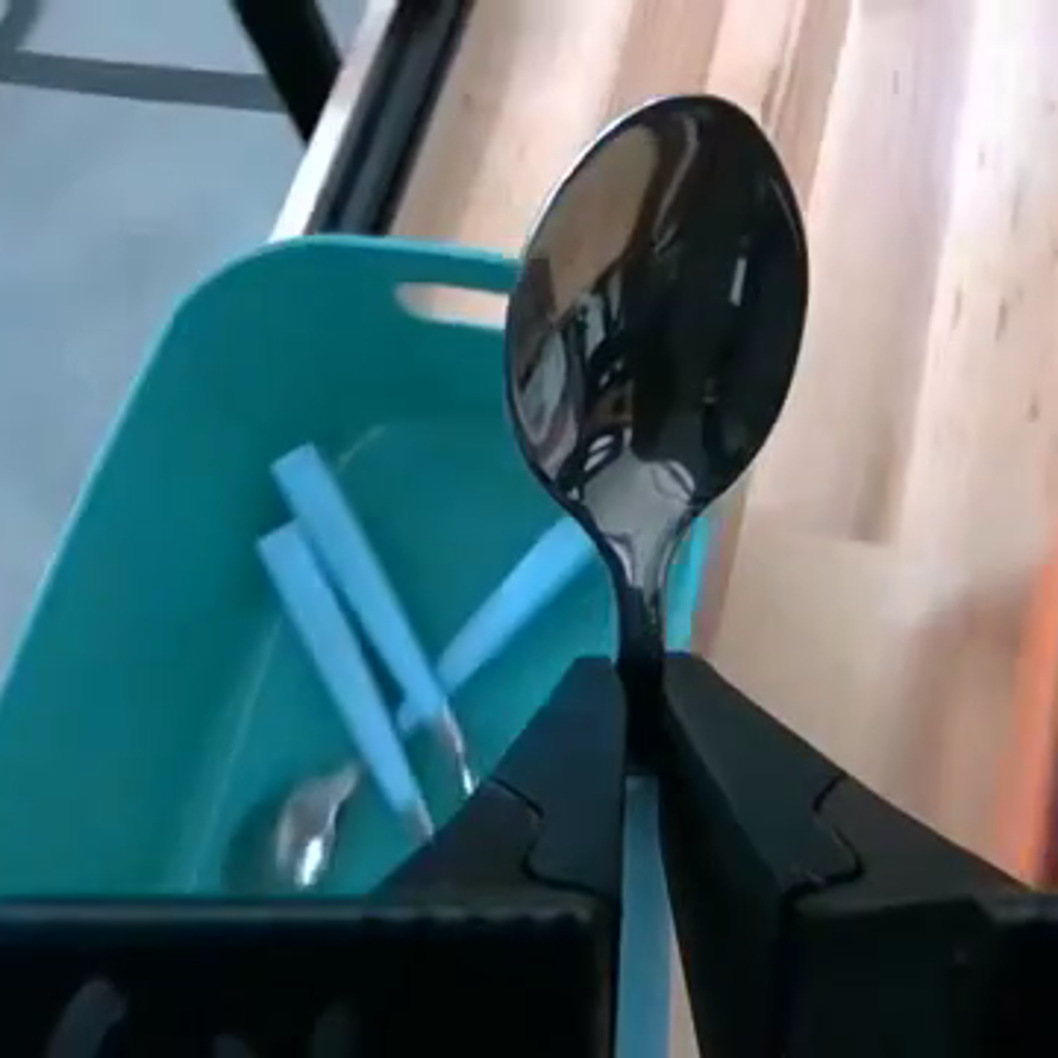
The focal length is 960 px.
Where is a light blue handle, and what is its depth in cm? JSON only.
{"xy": [310, 603], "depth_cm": 27.0}
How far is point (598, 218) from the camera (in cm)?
9.8
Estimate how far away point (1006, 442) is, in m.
0.273
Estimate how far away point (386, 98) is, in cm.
33.8
